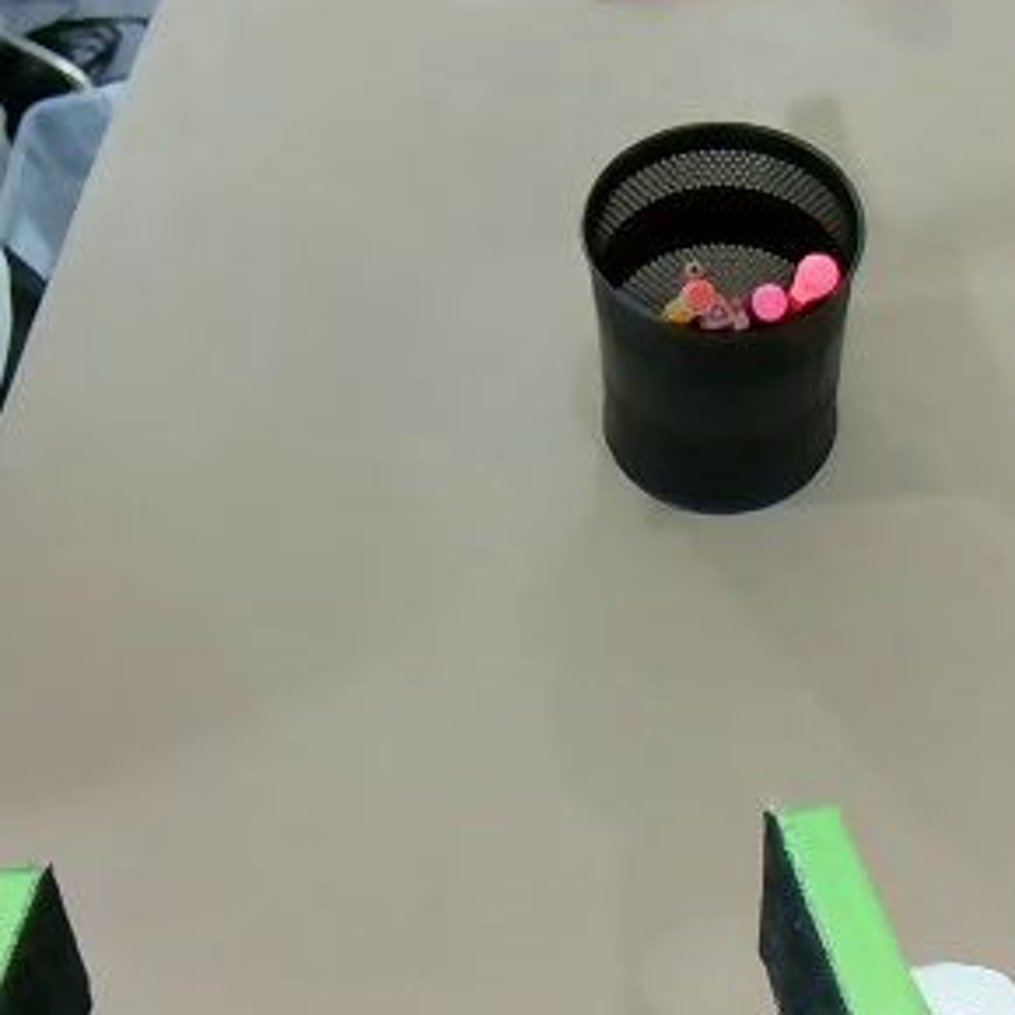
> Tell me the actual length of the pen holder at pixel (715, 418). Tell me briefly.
Roughly 125mm at its longest.
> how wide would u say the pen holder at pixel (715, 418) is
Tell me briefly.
Maybe 70mm.
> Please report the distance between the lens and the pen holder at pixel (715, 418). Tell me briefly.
About 371mm from the camera.
